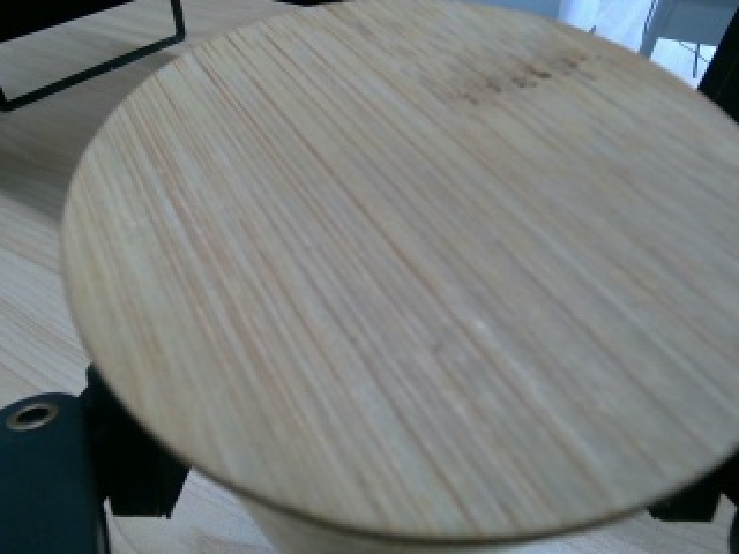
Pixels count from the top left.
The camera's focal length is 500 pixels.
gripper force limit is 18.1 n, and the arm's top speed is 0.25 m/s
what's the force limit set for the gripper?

the gripper force limit is 18.1 n.

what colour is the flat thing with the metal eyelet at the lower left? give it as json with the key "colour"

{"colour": "dark teal"}

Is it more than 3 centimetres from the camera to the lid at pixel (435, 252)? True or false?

True

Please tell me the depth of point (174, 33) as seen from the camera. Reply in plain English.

49.1 centimetres.

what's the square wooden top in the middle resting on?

the wooden top in the middle is actually round, not square, and it seems to sit on something pale that's mostly hidden beneath it.

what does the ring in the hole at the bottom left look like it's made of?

metal, by the look of it

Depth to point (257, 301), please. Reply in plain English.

Its depth is about 6.4 centimetres.

